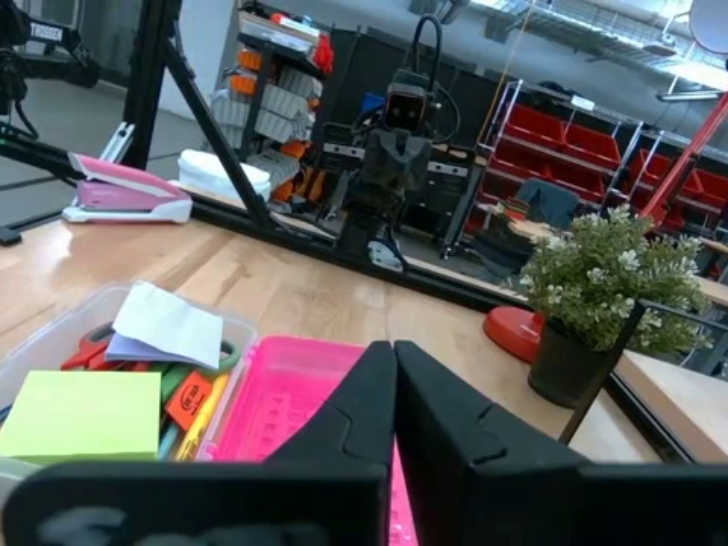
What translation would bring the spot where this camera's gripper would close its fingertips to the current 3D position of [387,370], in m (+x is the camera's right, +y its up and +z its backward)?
(-0.001, 0.002, 0.021)

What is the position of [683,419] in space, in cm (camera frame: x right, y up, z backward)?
(15.6, -7.2, -24.6)

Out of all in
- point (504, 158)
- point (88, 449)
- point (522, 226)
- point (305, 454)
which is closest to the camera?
point (305, 454)

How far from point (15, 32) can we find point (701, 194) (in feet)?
15.52

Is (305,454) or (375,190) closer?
(305,454)

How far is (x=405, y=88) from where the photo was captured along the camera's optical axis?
1.915 ft

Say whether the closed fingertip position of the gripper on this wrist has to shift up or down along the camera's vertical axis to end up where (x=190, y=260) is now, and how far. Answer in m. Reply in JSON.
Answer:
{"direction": "up", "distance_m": 0.035}

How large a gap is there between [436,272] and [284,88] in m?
2.16

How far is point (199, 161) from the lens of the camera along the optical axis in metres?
2.24

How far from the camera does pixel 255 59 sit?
257.9 cm

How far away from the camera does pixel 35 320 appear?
1.242ft

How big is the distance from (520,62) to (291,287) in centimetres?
444.2

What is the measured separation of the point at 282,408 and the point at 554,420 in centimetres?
30.0

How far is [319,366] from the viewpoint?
0.43 m

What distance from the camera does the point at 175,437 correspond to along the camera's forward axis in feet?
0.99

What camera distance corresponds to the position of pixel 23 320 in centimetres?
37.4

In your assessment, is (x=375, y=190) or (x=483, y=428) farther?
(x=375, y=190)

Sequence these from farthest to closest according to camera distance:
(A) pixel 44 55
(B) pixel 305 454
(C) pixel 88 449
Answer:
(A) pixel 44 55 → (C) pixel 88 449 → (B) pixel 305 454

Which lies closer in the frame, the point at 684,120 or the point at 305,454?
the point at 305,454

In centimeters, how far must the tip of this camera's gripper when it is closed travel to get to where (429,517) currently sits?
3.8

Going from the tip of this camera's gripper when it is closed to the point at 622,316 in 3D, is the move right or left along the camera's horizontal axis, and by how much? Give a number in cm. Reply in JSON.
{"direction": "right", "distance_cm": 23.3}

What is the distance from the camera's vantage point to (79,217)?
57.5 centimetres

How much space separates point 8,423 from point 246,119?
8.478 feet

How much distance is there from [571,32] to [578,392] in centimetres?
462.0

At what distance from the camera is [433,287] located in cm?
76.3

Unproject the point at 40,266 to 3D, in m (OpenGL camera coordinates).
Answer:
(-0.312, 0.007, -0.457)

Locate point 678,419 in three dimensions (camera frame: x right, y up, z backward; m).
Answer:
(0.155, -0.072, -0.248)
